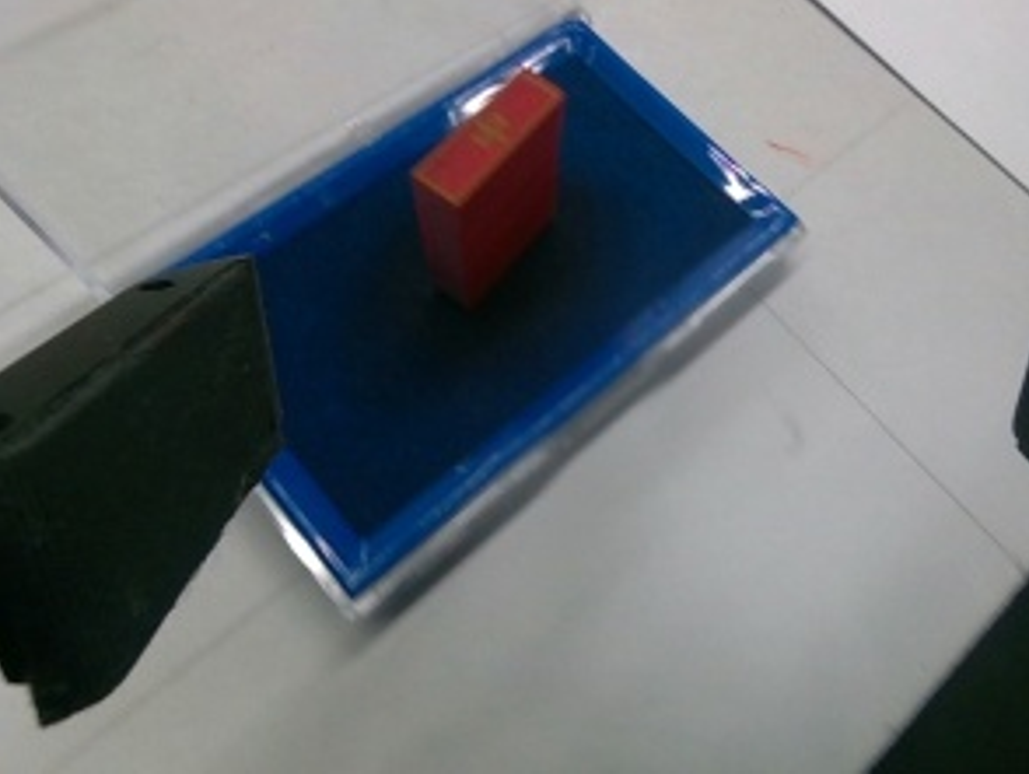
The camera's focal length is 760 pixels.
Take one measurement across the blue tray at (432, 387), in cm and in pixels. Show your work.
Real size: about 8.0 cm
Edges: (349, 160), (573, 415)
Apparent size = sqrt((573 - 349)^2 + (415 - 160)^2) = 339 px
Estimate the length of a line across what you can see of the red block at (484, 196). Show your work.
Real size: about 3.8 cm
Edges: (428, 254), (561, 120)
Apparent size = sqrt((561 - 428)^2 + (254 - 120)^2) = 189 px
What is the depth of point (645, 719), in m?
0.156
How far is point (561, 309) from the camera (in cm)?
17.2
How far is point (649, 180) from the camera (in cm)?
18.8
